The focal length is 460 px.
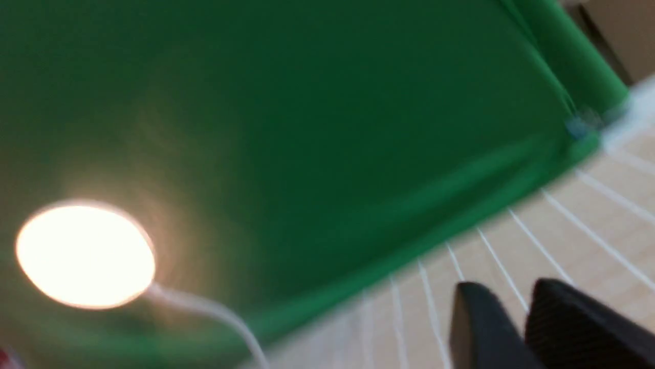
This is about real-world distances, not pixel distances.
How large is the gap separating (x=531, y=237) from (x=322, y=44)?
0.335 m

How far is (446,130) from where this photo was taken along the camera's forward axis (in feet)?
2.004

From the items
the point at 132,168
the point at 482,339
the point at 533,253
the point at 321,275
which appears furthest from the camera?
the point at 321,275

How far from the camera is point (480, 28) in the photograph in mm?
554

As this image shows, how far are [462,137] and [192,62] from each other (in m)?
0.351

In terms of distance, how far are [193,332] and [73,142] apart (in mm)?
335

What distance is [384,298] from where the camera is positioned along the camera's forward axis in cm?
66.5

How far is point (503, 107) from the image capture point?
60.2 centimetres

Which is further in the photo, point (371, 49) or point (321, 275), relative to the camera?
point (321, 275)

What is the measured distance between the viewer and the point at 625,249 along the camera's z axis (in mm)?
436

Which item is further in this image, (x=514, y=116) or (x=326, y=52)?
(x=514, y=116)

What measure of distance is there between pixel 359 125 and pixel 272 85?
4.73 inches

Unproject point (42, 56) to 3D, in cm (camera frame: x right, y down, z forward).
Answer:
(-32.8, -15.1, 51.7)

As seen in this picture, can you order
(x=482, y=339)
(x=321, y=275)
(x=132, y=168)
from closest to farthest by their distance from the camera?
(x=482, y=339) < (x=132, y=168) < (x=321, y=275)

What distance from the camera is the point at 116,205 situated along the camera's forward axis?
0.598 metres

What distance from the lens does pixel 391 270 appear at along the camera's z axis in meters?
0.683

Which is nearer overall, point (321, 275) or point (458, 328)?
point (458, 328)

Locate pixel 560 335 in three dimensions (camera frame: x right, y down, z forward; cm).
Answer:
(4.4, 2.8, 9.2)

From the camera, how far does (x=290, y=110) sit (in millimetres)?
574

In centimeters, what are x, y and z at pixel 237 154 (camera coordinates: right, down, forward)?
(-12.7, -4.9, 59.1)

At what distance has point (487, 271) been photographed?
1.813 feet

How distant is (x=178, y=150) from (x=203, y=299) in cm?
23.0

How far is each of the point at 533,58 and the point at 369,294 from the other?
394mm
